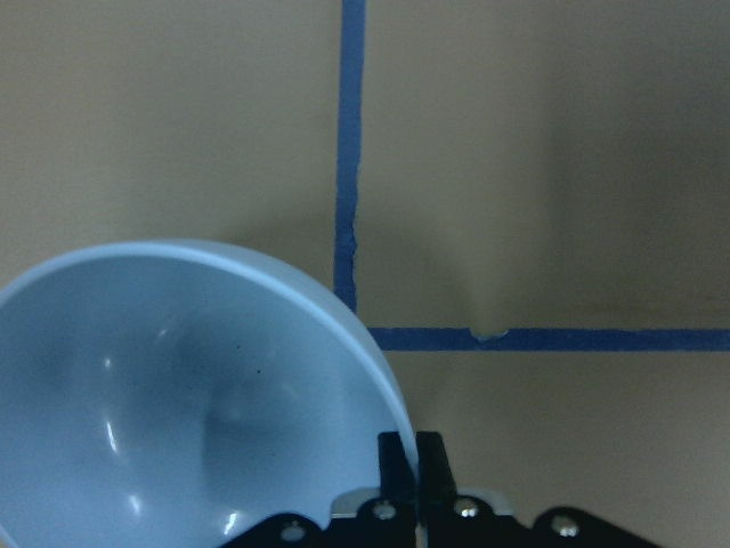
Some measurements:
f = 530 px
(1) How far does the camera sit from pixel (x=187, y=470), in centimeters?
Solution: 22.4 centimeters
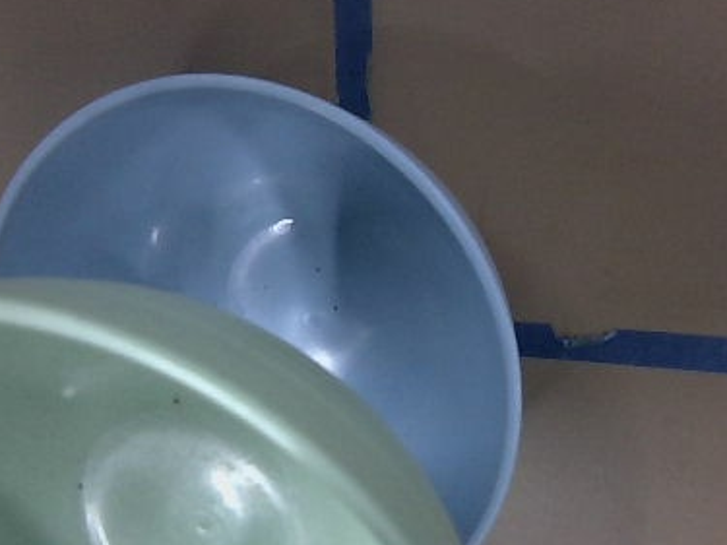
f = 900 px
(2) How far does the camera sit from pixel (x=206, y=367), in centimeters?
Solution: 12.3 centimeters
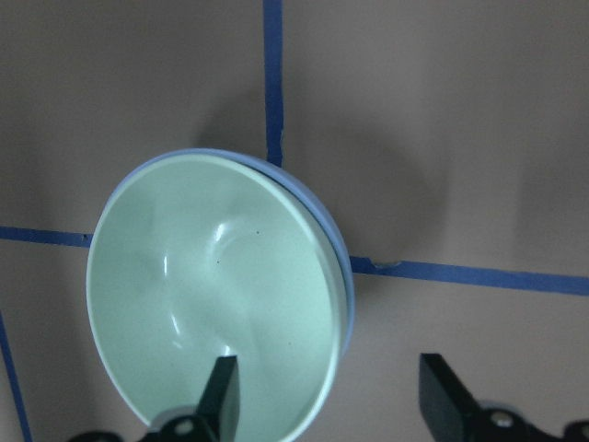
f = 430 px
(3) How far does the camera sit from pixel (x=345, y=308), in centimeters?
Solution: 20.3 centimeters
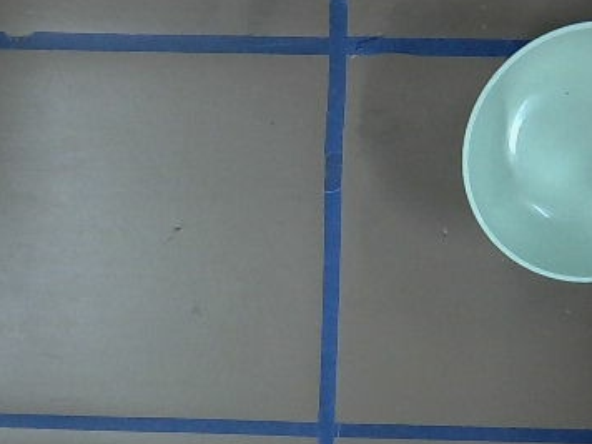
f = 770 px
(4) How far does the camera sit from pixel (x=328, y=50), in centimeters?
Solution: 44.2 centimeters
